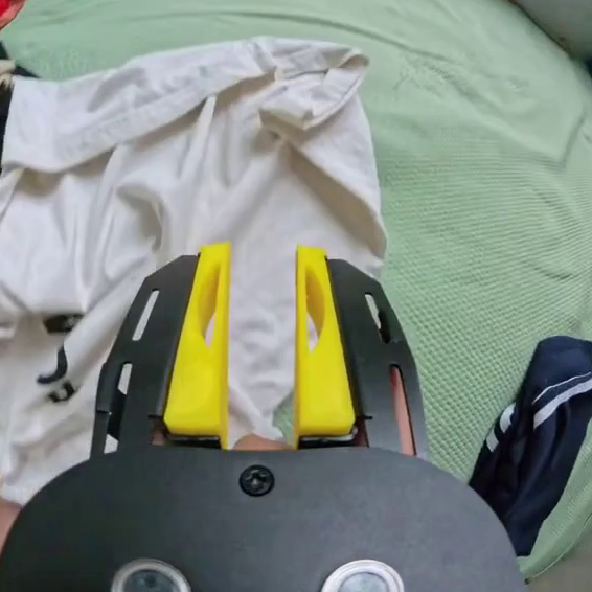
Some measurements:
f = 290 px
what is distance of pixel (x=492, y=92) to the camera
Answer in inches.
Depth: 14.2 in.

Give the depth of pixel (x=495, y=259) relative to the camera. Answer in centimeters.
29.8 cm.

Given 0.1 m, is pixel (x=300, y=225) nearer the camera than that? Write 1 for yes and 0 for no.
0

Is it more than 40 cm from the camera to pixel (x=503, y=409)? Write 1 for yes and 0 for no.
0

